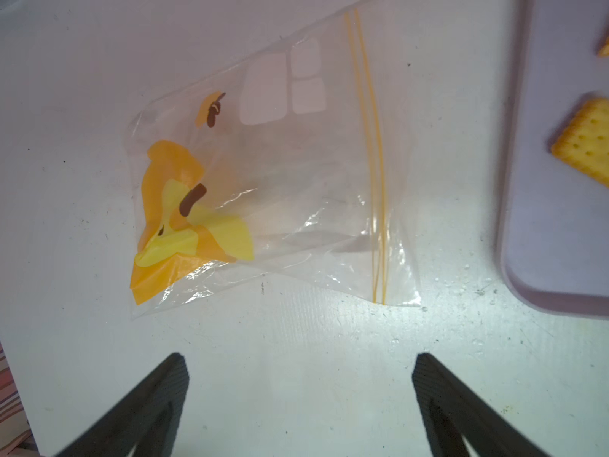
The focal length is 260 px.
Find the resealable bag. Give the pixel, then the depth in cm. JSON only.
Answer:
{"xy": [288, 178], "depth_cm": 19.5}

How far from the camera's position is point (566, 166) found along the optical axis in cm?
15.7

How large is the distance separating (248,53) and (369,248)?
0.161 m

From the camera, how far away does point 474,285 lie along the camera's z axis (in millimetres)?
182

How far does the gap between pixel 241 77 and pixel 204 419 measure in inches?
11.95

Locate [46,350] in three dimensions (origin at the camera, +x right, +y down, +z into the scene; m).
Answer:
(-0.308, 0.136, 0.298)

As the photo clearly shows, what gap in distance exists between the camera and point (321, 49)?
0.569ft

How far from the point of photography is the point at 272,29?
178mm

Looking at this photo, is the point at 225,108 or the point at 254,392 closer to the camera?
the point at 225,108

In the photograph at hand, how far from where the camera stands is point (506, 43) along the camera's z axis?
0.152 metres

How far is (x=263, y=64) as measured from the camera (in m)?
0.183

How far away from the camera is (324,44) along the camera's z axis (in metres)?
0.172

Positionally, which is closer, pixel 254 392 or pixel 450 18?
pixel 450 18

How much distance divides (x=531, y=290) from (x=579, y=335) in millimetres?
43

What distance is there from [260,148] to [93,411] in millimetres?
354

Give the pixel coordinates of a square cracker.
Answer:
(607, 147)

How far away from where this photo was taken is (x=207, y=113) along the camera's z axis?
0.654 ft

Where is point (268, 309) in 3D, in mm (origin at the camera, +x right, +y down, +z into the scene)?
(-31, 65, 221)

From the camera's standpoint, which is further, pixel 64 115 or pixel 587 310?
pixel 64 115
